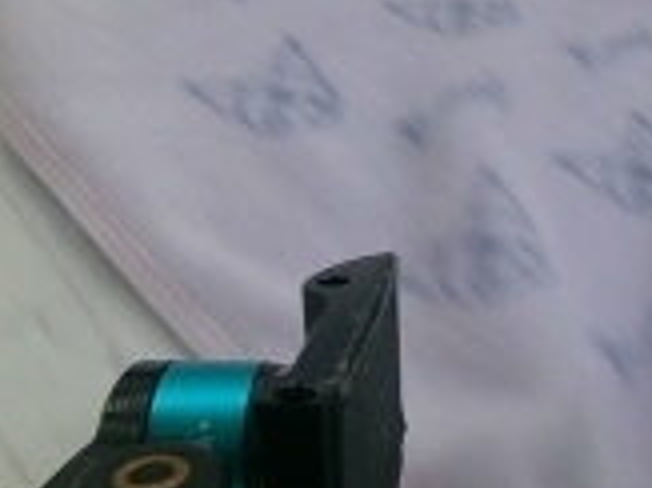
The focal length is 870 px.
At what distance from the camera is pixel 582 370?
14.3 cm

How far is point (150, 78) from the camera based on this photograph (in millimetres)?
185

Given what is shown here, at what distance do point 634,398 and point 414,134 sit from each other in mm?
72

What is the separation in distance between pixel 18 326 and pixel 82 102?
49mm

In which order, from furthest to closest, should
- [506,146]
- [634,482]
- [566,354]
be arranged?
[506,146], [566,354], [634,482]

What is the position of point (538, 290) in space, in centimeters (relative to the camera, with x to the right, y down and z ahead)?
(3.9, 0.8, 15.6)

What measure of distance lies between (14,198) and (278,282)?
52 mm

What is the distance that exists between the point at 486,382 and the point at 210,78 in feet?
0.294

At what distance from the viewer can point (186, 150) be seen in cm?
17.4

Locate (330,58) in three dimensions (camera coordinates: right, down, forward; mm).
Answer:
(2, -40, 194)

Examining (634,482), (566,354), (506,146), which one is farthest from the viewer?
(506,146)

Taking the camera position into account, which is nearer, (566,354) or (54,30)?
(566,354)

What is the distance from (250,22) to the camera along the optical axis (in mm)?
199

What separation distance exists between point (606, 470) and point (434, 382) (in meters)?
0.030

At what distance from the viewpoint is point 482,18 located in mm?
209

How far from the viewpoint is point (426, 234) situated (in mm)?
164

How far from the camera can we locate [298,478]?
7.4 centimetres

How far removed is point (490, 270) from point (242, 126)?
0.058 metres

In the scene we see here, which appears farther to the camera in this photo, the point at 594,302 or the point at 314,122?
the point at 314,122

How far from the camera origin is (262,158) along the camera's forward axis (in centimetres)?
17.4

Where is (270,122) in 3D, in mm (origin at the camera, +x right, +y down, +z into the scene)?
(-10, -24, 181)

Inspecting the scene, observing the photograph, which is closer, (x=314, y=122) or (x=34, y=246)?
(x=34, y=246)

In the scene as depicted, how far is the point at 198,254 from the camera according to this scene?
0.486ft
